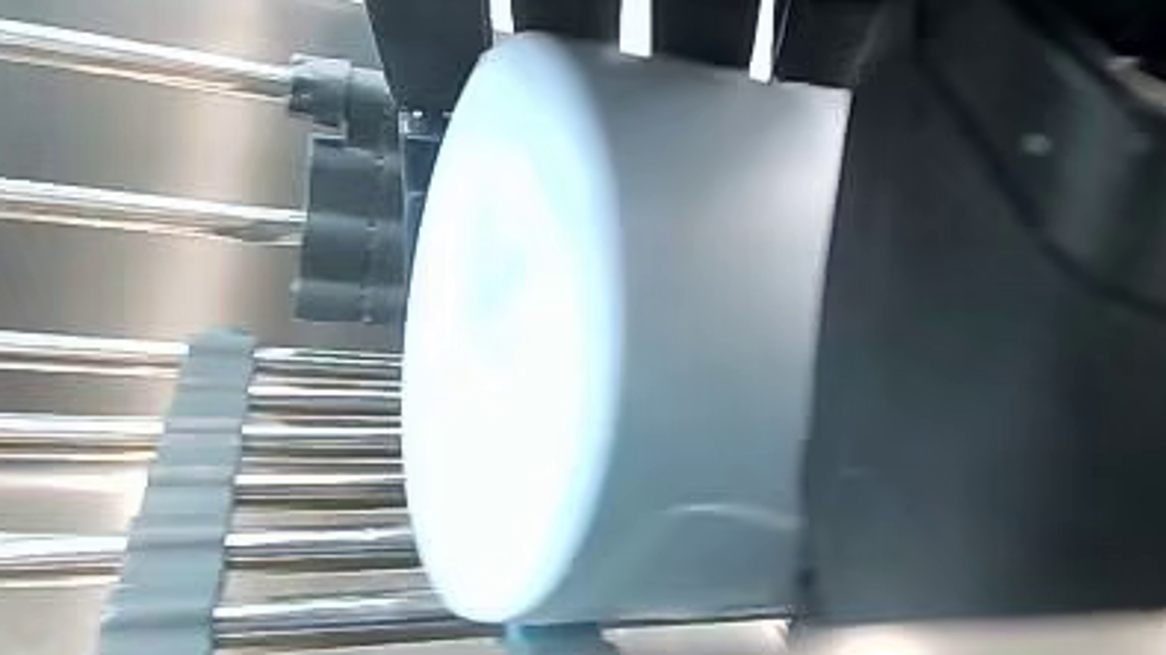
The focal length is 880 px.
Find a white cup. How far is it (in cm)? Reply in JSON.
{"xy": [621, 328], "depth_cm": 7.9}
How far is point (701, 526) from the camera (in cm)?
8.0
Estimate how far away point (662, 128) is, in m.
0.089
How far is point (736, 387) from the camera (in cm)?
8.0
